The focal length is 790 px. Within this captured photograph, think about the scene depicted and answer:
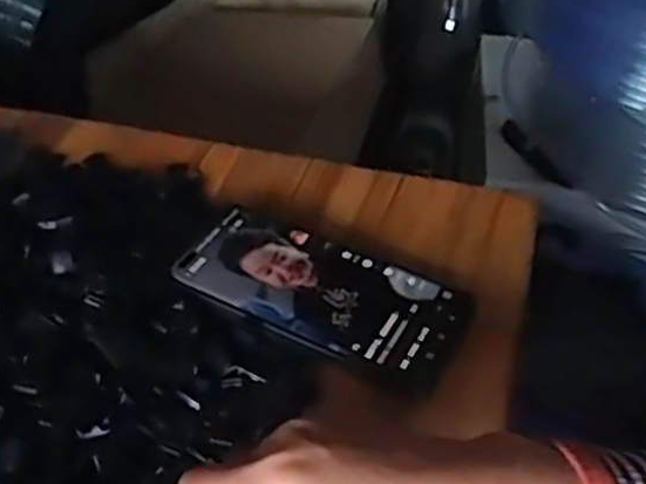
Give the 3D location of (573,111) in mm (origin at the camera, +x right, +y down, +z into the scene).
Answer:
(274, -140, 870)

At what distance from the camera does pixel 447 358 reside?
40.6cm

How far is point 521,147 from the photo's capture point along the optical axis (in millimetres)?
943

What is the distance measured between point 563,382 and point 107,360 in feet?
1.28

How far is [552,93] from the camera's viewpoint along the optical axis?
90.3 centimetres

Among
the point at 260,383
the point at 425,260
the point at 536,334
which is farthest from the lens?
the point at 536,334

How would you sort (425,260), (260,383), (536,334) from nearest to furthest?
(260,383) → (425,260) → (536,334)

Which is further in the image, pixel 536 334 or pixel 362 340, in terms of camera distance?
pixel 536 334

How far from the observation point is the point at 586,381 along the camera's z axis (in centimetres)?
63.2

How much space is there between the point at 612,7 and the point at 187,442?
0.68 metres

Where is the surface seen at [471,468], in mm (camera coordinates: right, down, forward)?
(53, 81, 274)

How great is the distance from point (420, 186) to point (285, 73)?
1.799ft

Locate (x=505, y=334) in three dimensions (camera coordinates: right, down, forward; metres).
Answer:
(0.099, 0.051, 0.423)

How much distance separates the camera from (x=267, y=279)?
444 mm

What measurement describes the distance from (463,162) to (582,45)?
0.32 m

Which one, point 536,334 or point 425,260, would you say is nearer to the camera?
point 425,260

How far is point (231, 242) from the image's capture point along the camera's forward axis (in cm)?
46.6

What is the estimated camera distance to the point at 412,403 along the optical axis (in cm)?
38.2

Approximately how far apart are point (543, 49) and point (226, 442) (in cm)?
71.8

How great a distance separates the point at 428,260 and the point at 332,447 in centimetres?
22.0

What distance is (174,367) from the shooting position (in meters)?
0.39

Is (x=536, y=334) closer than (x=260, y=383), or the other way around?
(x=260, y=383)

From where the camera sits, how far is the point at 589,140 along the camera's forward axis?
34.02 inches
